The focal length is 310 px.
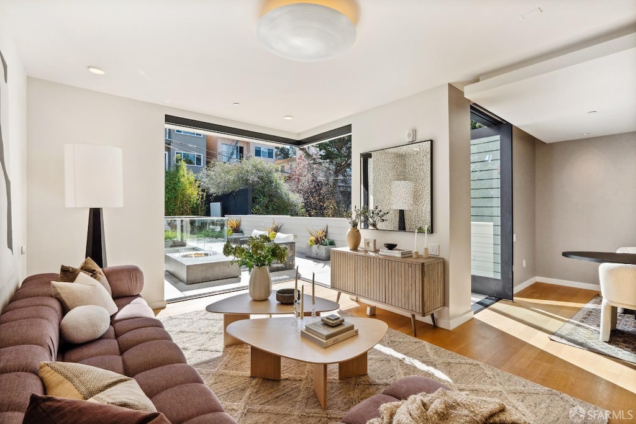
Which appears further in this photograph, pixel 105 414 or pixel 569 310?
pixel 569 310

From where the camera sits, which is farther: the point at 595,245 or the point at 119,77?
the point at 595,245

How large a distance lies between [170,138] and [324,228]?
5188 mm

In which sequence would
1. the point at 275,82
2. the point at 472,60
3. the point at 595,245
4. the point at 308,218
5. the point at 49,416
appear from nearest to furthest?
1. the point at 49,416
2. the point at 472,60
3. the point at 275,82
4. the point at 595,245
5. the point at 308,218

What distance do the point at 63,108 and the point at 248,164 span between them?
6158mm

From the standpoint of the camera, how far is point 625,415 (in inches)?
72.8

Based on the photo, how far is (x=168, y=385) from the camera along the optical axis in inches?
54.8

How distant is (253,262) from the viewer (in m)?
2.73

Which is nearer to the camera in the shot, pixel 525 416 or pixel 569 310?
pixel 525 416

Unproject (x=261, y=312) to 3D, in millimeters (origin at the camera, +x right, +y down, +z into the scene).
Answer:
(-444, 795, 2445)

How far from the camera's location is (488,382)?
7.21 feet

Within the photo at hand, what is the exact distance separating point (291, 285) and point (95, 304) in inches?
114

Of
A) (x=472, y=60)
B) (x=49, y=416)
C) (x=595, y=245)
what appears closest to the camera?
(x=49, y=416)

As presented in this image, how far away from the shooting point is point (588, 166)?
4559mm

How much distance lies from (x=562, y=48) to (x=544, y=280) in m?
3.85

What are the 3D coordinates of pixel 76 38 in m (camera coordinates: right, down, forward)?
(-1.84, -1.32, 2.35)

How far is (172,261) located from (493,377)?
171 inches

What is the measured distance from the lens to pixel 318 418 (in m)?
1.83

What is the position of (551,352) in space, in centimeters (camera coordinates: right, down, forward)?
(201, 121, 266)

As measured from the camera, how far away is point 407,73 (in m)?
2.94

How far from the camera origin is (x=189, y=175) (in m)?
8.11

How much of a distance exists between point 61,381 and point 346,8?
2280 mm

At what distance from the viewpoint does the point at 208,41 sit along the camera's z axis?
238 centimetres
